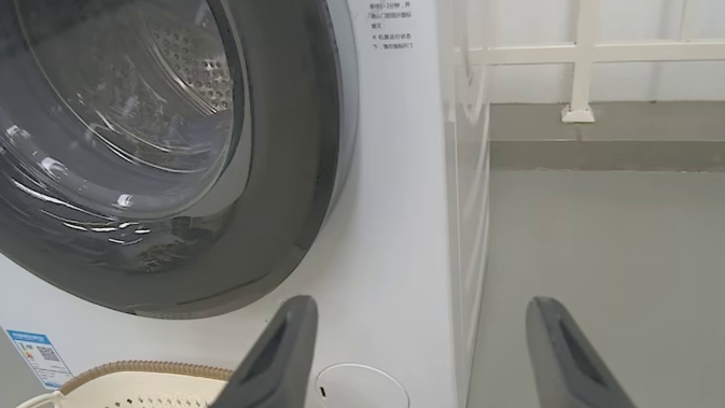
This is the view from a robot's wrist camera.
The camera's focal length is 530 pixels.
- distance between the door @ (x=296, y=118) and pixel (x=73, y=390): 0.411 m
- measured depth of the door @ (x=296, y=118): 0.347 m
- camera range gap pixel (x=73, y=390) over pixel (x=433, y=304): 0.105 m
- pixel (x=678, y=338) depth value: 0.635 m
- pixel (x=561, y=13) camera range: 0.999 m
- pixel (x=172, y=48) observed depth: 0.410 m
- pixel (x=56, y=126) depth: 0.517 m
